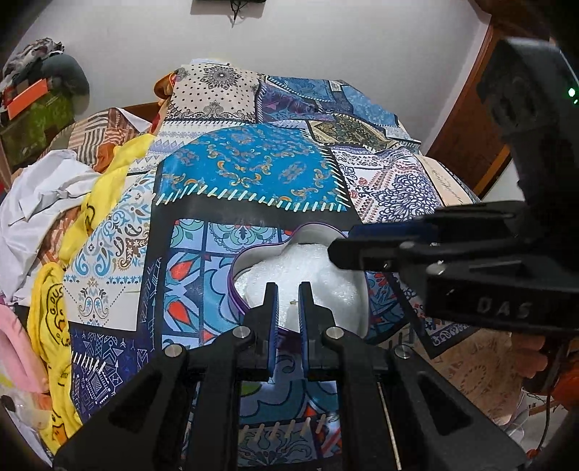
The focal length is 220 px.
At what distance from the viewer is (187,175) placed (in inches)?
8.10

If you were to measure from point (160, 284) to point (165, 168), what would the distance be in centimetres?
12.9

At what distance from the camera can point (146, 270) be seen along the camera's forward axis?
16.3 cm

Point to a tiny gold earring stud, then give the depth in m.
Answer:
[292, 302], 0.141 m

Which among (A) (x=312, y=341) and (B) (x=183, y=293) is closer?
(A) (x=312, y=341)

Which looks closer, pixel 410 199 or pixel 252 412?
pixel 252 412

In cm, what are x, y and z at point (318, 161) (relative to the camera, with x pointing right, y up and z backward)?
(3.8, 9.9, -29.2)

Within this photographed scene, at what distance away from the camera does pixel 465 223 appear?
0.344 ft

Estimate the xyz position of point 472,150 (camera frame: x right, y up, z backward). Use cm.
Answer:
(159.3, 73.0, -135.3)

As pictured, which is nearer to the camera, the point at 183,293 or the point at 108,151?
the point at 183,293

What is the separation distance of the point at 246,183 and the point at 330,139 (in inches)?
10.40

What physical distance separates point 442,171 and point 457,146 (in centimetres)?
176.9

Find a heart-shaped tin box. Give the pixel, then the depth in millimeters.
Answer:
(308, 232), 179 millimeters

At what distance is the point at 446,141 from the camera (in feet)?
5.387

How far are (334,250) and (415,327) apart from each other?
0.088m

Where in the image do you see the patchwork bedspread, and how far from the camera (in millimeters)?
(253,170), 253 millimeters

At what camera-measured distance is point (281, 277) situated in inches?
6.03

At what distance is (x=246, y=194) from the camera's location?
0.710 ft

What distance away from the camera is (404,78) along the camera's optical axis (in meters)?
1.288

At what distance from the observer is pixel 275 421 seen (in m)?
0.105
